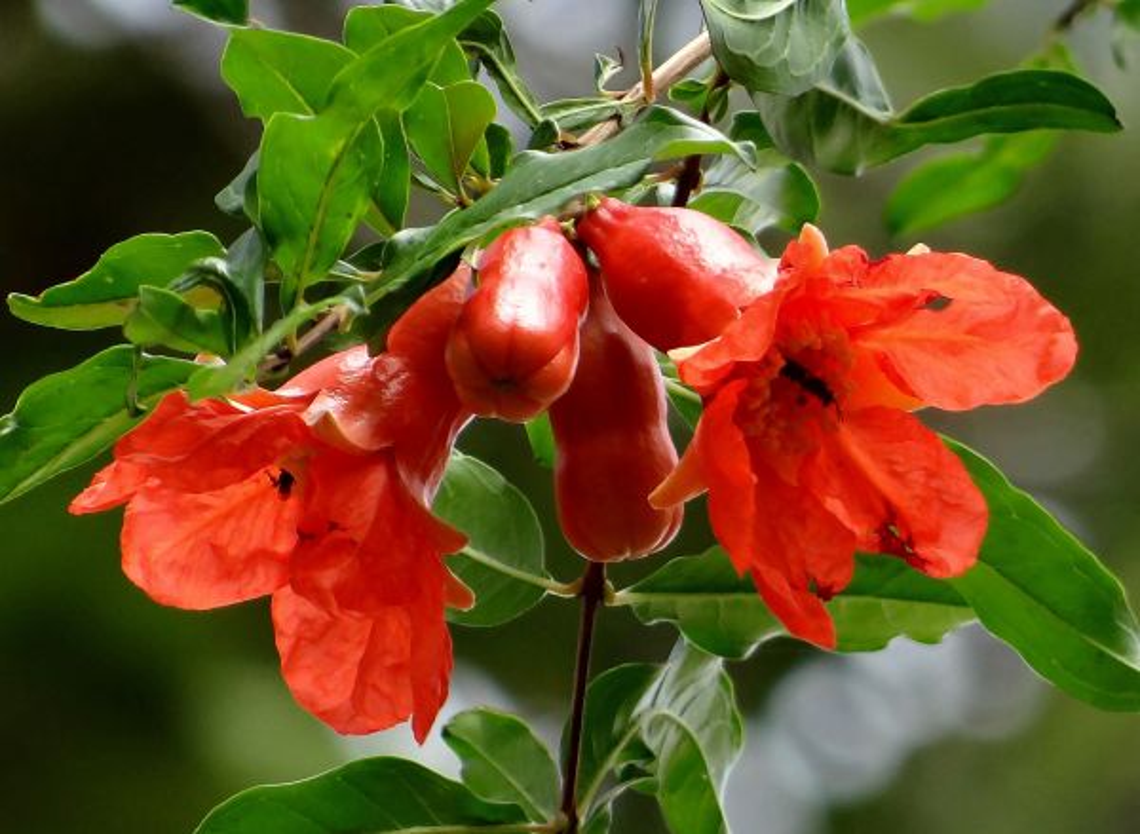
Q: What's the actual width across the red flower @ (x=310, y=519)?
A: The red flower @ (x=310, y=519) is approximately 4 cm in width.
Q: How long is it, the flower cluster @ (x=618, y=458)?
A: The estimate for the length of the flower cluster @ (x=618, y=458) is 11 cm.
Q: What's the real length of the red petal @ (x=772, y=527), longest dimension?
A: The longest side of the red petal @ (x=772, y=527) is approximately 3 cm.
